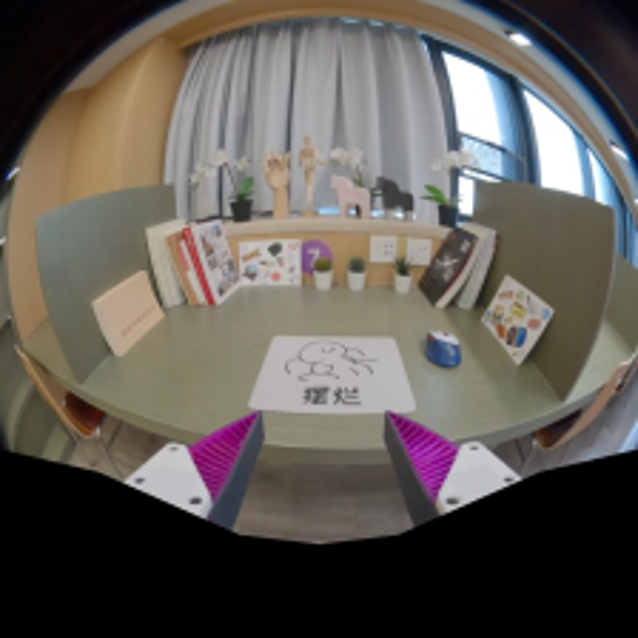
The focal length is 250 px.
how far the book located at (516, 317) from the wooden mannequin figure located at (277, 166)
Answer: 82.4 centimeters
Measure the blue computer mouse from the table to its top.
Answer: 4.1 centimeters
